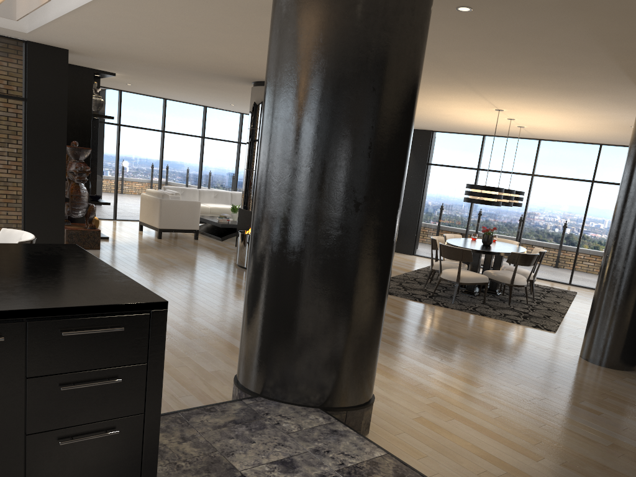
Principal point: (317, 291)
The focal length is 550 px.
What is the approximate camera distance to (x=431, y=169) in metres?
12.0

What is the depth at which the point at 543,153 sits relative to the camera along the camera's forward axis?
1084 cm

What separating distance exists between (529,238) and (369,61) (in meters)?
9.23

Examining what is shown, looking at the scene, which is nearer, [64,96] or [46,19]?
[46,19]

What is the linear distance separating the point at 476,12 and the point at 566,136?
7163 mm

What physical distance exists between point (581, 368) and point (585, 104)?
315 cm

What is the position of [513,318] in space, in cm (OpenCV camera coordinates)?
(258, 37, 723)

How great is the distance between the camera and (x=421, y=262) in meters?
11.5

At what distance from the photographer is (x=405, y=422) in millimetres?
3750

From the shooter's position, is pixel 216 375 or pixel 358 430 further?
pixel 216 375

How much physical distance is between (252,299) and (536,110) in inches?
229

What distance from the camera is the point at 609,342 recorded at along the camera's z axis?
18.3ft

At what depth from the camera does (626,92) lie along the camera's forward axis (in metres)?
5.53

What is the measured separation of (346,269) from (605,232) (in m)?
9.15

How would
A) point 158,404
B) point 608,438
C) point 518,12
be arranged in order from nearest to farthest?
point 158,404 → point 518,12 → point 608,438

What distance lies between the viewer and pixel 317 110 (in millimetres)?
2938

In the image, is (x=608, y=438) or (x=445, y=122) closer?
(x=608, y=438)

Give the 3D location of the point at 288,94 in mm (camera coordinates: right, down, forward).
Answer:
(-161, -1072, 2985)

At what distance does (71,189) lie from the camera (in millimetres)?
8224

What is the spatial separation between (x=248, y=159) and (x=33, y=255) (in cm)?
593

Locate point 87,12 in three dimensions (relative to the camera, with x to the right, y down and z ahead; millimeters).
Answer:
(-2091, -2529, 4982)

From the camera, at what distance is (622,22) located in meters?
3.46

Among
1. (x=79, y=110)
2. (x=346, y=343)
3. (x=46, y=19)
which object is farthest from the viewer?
(x=79, y=110)
